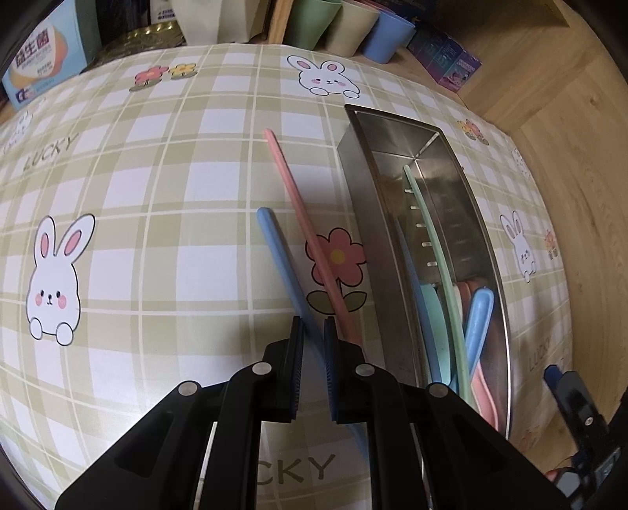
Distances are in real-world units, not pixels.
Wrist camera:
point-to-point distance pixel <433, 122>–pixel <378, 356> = 28.3 centimeters
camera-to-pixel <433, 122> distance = 24.4 centimeters
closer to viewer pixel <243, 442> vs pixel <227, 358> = pixel <243, 442>
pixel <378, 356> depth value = 13.8 centimeters
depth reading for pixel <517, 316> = 18.7 centimeters
